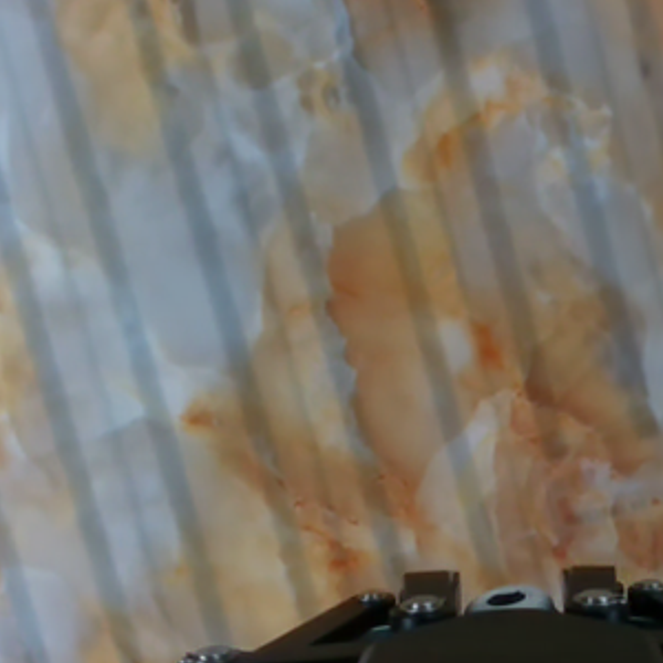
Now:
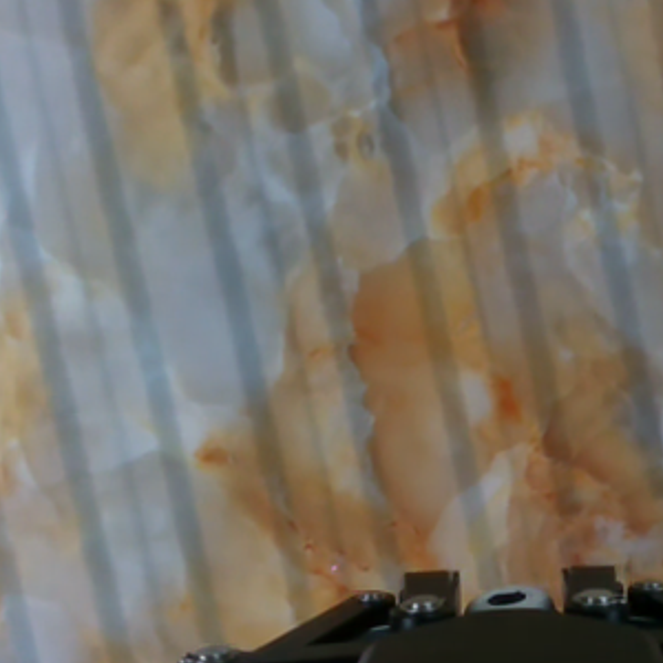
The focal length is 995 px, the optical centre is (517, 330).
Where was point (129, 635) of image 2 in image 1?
[127, 602]
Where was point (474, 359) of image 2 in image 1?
[451, 307]
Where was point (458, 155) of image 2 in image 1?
[425, 102]
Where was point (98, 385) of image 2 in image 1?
[82, 353]
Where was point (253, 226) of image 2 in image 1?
[224, 186]
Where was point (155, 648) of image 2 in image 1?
[153, 614]
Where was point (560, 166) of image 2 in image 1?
[527, 107]
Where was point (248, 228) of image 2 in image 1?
[219, 188]
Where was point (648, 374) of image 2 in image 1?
[628, 312]
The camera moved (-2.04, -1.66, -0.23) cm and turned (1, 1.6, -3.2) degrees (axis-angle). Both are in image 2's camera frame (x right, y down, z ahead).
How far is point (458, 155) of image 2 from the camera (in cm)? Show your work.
In image 1: (425, 102)
Lens distortion: small
Without the rotation = (425, 102) rotated by (-1, -1.6, 3.2) degrees = (410, 114)
Parallax in x = 410 - 458 = -48 px
Pixels from centre = 410 - 517 = -107 px
Depth = (focal length * move right - pixels from centre * move ahead) / parallax = (995 * (-2.04) - (-107) * (-0.23)) / (-48) = (-2029.8 - 24.61) / (-48) = -2054.41 / (-48) = 42.8 cm
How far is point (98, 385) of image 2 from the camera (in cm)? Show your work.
In image 1: (82, 353)
Lens distortion: small
Without the rotation = (82, 353) rotated by (-1, -1.6, 3.2) degrees = (47, 345)
Parallax in x = 47 - 98 = -51 px
Pixels from centre = 47 - 517 = -470 px
Depth = (focal length * move right - pixels from centre * move ahead) / parallax = (995 * (-2.04) - (-470) * (-0.23)) / (-51) = (-2029.8 - 108.1) / (-51) = -2137.9 / (-51) = 41.9 cm
